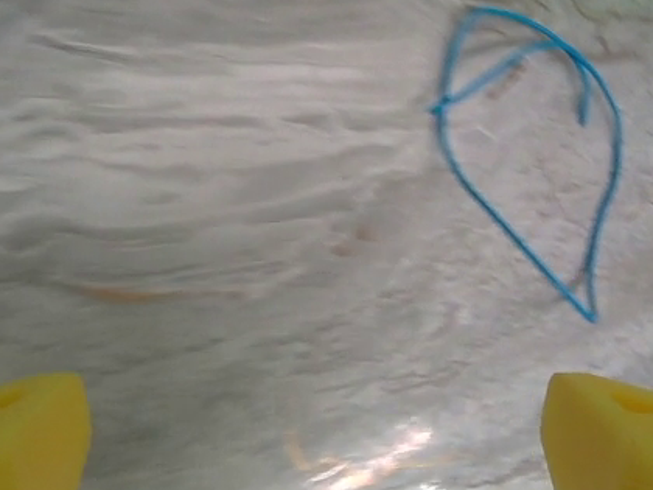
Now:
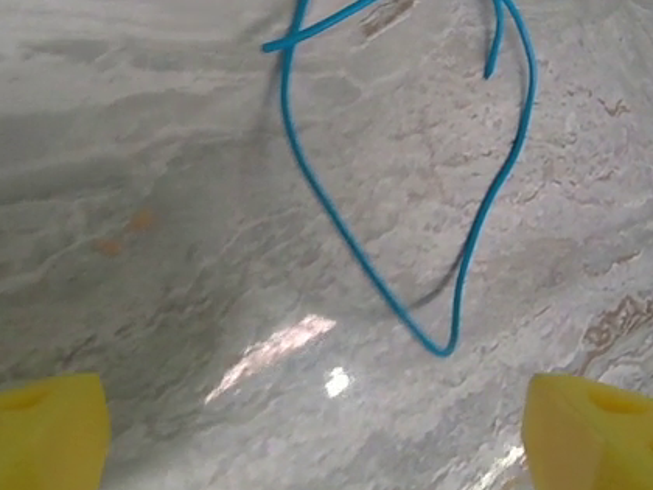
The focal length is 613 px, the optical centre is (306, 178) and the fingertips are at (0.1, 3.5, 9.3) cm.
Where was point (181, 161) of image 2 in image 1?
[382, 191]
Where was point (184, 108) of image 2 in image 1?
[380, 155]
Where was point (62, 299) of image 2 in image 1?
[320, 286]
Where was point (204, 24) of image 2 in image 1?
[386, 99]
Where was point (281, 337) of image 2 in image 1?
[465, 320]
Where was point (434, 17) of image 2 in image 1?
[536, 84]
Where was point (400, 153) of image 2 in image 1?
[527, 183]
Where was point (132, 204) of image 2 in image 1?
[356, 221]
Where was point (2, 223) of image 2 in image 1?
[279, 233]
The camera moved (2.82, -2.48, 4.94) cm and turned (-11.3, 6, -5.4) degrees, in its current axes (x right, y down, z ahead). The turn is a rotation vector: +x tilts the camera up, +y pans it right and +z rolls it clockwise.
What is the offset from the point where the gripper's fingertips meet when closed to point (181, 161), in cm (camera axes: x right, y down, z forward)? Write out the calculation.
In image 1: (382, 191)
Lens distortion: small
Without the rotation = (382, 191) rotated by (11.3, -6, 5.4) degrees = (322, 74)
Parallax in x = 322 − 181 = 141 px
Pixels from centre = 322 − 306 = 16 px
Depth = (focal length × move right − pixels from centre × move ahead) ÷ parallax = (613 × 2.82 − 16 × 4.94) ÷ 141 = (1728.66 − 79.04) ÷ 141 = 1649.62 ÷ 141 = 11.7 cm
Right of the camera = (x − centre x) × depth ÷ focal length = (181 − 306) × 11.7 ÷ 613 = -2.4 cm
Down from the camera = (y − centre y) × depth ÷ focal length = (161 − 178) × 11.7 ÷ 613 = -0.3 cm
From the fingertips = (right, down, depth) − fingertips = (-2.4, -0.3, 11.7) − (0.1, 3.5, 9.3) = (-2.5, -3.8, 2.4) cm
Between the fingers? no
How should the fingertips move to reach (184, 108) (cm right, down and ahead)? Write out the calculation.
In image 1: (380, 155)
Lens distortion: small
Without the rotation = (380, 155) rotated by (11.3, -6, 5.4) degrees = (324, 36)
Parallax in x = 324 − 184 = 140 px
Pixels from centre = 324 − 306 = 18 px
Depth = (focal length × move right − pixels from centre × move ahead) ÷ parallax = (613 × 2.82 − 18 × 4.94) ÷ 140 = (1728.66 − 88.92) ÷ 140 = 1639.74 ÷ 140 = 11.7 cm
Right of the camera = (x − centre x) × depth ÷ focal length = (184 − 306) × 11.7 ÷ 613 = -2.3 cm
Down from the camera = (y − centre y) × depth ÷ focal length = (108 − 178) × 11.7 ÷ 613 = -1.3 cm
From the fingertips = (right, down, depth) − fingertips = (-2.3, -1.3, 11.7) − (0.1, 3.5, 9.3) = (-2.4, -4.8, 2.4) cm
Between the fingers? no
